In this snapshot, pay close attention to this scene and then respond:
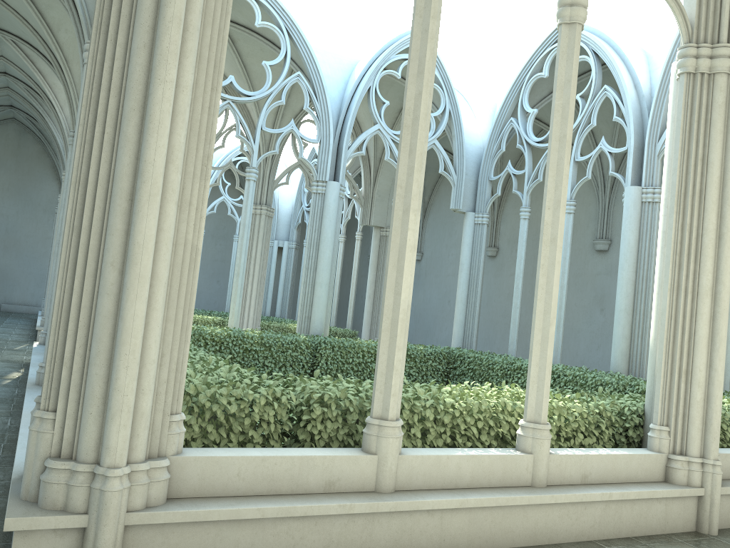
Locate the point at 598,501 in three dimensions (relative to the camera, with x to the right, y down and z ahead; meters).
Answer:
(1.71, 1.67, 4.64)

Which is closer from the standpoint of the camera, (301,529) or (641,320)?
(301,529)

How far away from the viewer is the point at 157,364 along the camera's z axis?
10.9ft

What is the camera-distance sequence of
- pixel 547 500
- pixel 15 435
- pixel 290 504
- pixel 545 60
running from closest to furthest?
pixel 290 504
pixel 547 500
pixel 15 435
pixel 545 60

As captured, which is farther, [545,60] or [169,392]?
[545,60]

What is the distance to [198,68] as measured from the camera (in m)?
3.47

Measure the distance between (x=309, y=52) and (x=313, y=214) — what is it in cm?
327

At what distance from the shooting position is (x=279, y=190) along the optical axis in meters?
26.9

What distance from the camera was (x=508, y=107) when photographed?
14.3 m

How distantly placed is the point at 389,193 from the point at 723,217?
45.4 feet

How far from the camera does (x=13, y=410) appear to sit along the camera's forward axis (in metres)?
6.91

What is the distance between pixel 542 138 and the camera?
13.1 m

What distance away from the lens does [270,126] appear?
16942 millimetres

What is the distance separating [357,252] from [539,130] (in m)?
6.78

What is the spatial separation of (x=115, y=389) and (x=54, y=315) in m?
0.53

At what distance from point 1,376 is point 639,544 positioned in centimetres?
857

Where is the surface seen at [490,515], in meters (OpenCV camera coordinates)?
(0.83, 1.60, 4.19)

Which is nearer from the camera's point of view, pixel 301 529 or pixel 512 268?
pixel 301 529

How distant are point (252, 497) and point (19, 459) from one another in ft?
4.91

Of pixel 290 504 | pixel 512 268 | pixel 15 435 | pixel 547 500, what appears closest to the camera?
pixel 290 504

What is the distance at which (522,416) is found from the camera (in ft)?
16.4

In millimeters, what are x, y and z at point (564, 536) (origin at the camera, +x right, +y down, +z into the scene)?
(1415, 1865, 4488)

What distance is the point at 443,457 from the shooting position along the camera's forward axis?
4214 mm
